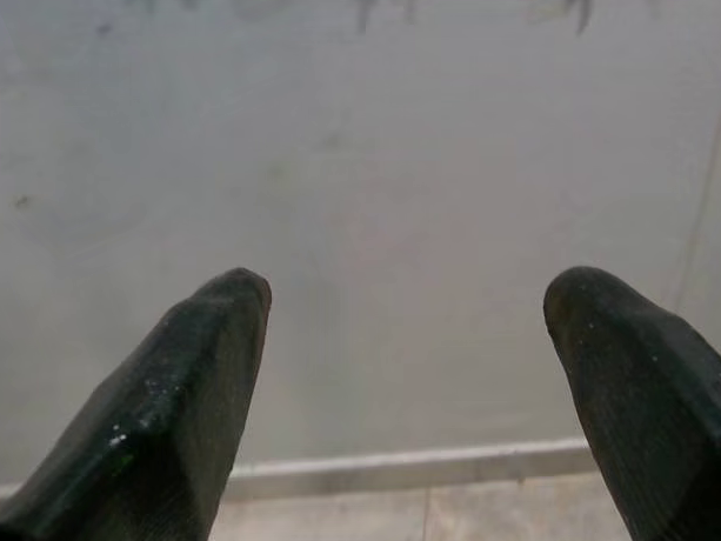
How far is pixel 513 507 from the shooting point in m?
0.878

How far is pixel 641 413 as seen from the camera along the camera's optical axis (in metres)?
0.069

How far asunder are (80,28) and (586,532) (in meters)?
1.039

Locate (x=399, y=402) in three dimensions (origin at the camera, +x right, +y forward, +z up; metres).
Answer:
(0.066, 0.818, -0.224)

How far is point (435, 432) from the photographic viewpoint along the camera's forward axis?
0.859 m

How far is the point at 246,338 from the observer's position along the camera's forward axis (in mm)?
85

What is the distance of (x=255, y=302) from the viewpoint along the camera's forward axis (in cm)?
9.2

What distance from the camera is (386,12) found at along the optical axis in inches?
19.87

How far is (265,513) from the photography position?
2.991ft

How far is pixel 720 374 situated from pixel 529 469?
37.56 inches

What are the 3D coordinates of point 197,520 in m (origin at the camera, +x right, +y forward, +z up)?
(-0.023, 0.069, -0.035)

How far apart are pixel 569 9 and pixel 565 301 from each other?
1.755 ft

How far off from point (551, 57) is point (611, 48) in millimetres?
67

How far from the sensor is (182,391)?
62 mm

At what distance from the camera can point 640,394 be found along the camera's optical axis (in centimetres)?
6.8

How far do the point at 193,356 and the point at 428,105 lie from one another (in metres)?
0.542

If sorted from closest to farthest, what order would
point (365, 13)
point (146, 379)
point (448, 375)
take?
point (146, 379), point (365, 13), point (448, 375)

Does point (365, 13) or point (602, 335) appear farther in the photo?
point (365, 13)

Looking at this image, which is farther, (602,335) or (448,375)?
(448,375)

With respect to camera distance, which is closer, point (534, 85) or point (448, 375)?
point (534, 85)

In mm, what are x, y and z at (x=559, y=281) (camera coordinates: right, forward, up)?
(41, 98, -2)

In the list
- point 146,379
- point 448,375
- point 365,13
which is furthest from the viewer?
point 448,375

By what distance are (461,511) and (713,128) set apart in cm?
72.5
